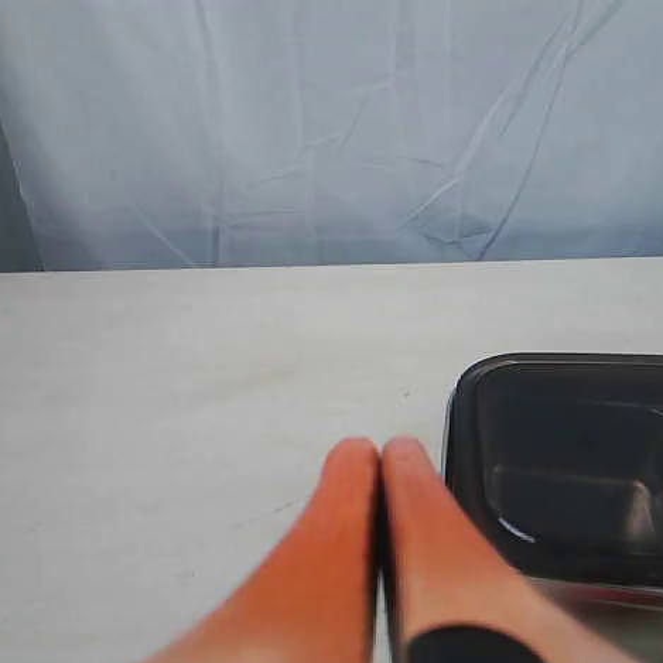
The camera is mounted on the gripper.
For alignment with the lid, the direction of travel is right.
The camera sees the lid at a depth of 321 millimetres.
